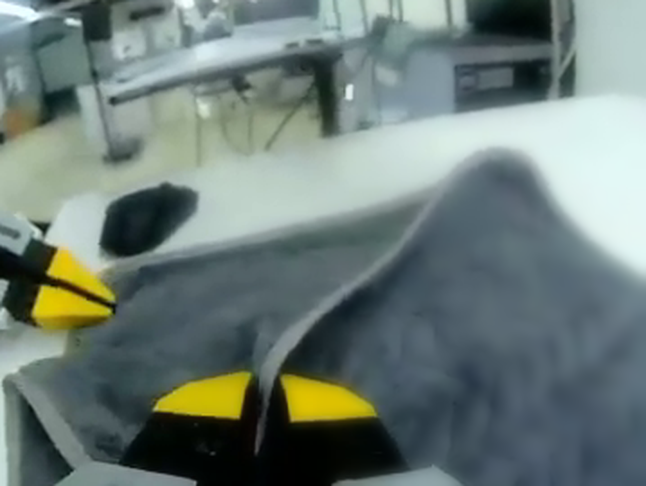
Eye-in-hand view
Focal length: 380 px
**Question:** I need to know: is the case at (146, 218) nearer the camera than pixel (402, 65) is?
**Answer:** yes

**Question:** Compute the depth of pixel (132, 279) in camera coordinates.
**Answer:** around 227 mm

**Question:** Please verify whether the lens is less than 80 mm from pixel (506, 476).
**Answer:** no

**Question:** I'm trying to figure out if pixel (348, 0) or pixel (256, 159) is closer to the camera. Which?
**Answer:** pixel (256, 159)

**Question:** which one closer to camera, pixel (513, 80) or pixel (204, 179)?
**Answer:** pixel (204, 179)

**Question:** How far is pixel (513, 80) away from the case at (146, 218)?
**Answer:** around 2359 mm

